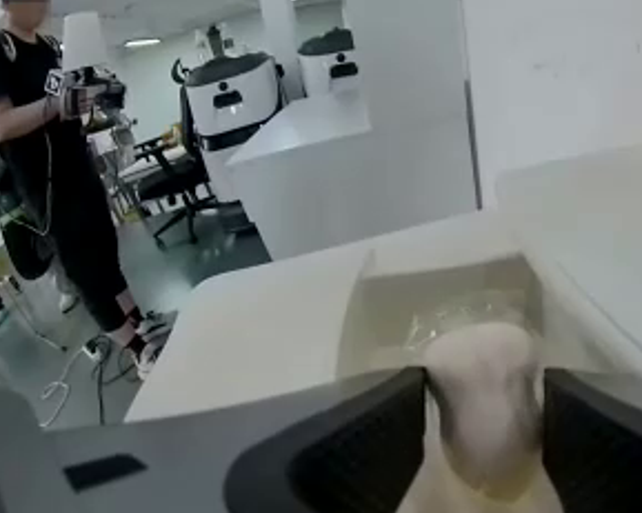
### the spot at pixel x=214, y=12 or the box at x=427, y=292 nearer to camera
If it isn't there, say missing.
That would be the box at x=427, y=292.

